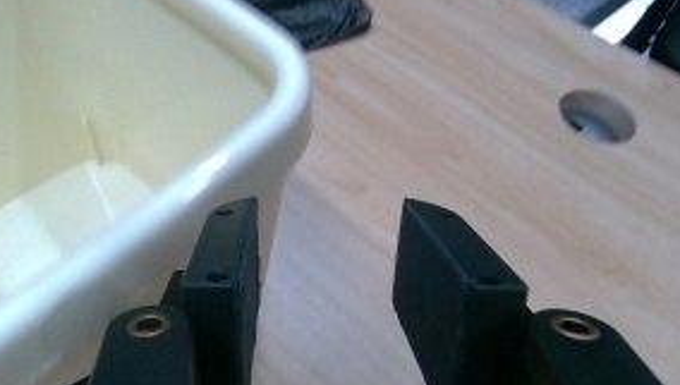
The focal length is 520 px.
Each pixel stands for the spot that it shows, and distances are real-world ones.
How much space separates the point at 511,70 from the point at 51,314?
0.360 meters

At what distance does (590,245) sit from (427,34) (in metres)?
0.188

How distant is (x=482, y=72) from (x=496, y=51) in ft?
0.096

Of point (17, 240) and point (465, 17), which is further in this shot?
point (465, 17)

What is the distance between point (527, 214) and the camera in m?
0.309

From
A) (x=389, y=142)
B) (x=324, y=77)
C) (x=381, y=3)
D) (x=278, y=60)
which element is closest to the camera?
(x=278, y=60)

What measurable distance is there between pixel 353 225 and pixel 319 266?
0.106ft

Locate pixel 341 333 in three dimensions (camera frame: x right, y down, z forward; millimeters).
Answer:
(0, 68, 247)

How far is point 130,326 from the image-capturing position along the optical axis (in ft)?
0.224

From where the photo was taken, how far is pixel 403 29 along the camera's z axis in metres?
0.398

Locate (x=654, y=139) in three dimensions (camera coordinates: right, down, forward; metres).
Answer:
(0.201, -0.033, 0.363)

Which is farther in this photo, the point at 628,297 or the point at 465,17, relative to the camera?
the point at 465,17

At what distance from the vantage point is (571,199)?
0.321 meters

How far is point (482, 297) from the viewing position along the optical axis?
0.075 m

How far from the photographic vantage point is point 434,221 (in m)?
0.094

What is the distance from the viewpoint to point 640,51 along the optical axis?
2.586 feet

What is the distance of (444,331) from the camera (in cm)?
8.3

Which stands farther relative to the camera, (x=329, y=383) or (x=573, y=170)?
(x=573, y=170)

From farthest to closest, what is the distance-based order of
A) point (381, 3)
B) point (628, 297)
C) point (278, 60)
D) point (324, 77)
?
1. point (381, 3)
2. point (324, 77)
3. point (628, 297)
4. point (278, 60)

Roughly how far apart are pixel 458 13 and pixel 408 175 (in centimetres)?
17.4

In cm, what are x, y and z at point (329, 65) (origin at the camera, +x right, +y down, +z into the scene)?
(-0.9, -8.6, 36.3)

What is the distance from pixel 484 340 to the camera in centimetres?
7.7

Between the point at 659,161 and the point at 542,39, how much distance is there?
0.124 metres
